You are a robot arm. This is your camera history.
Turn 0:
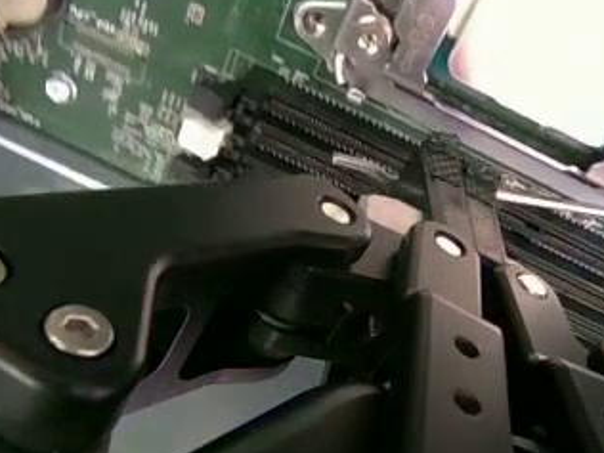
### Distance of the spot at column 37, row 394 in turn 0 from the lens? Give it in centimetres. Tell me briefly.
The depth is 6.8 cm.

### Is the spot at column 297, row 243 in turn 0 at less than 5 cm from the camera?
no

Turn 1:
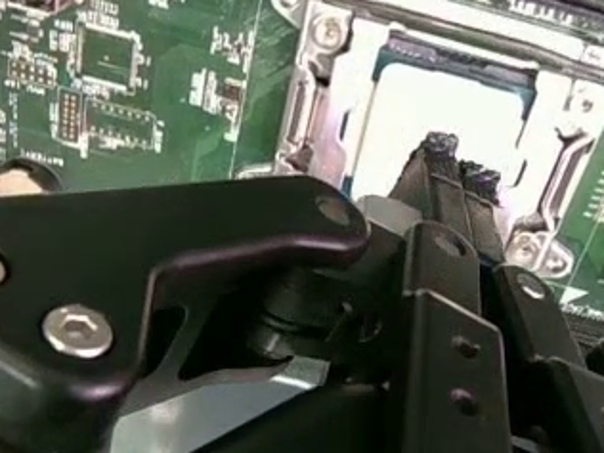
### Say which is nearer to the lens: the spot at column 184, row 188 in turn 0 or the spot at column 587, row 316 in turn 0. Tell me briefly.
It looks like the spot at column 184, row 188 in turn 0 is nearer.

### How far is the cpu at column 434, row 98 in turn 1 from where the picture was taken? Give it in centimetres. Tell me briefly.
Roughly 19.6 cm from the viewpoint.

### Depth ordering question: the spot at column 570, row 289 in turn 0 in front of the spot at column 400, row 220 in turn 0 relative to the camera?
no

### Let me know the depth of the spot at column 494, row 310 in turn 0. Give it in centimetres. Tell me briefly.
Around 11.6 cm.

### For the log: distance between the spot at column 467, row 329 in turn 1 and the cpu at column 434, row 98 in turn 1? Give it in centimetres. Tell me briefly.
Looks like 11.4 cm.

